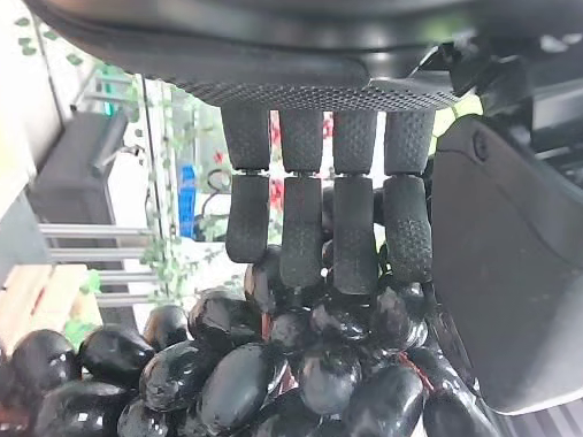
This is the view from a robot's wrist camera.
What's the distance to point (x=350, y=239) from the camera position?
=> 12 cm
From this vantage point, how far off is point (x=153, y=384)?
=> 11 cm
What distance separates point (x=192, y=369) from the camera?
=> 11 cm
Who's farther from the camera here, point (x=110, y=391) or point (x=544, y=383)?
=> point (x=110, y=391)
